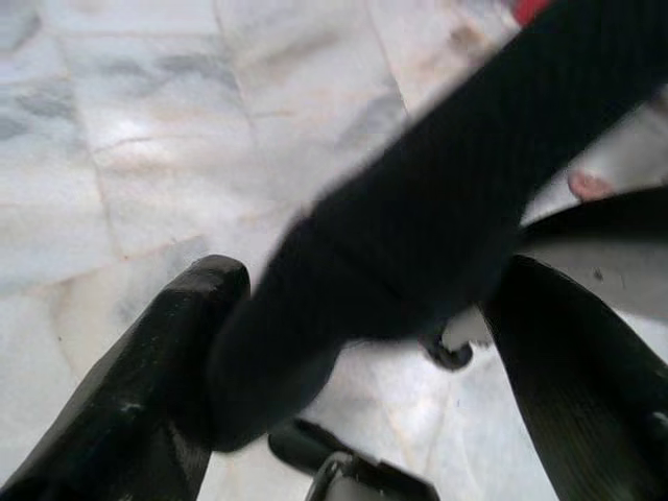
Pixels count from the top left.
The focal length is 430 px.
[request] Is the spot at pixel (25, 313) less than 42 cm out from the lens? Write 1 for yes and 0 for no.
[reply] 0
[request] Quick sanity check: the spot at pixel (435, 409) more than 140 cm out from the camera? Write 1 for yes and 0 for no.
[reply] 0
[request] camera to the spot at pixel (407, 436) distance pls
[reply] About 68 cm from the camera.
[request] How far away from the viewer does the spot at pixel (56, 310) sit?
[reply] 65 cm from the camera.
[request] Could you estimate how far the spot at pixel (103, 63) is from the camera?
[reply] It's roughly 77 cm from the lens.
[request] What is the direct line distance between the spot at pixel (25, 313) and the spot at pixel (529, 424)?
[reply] About 76 cm.
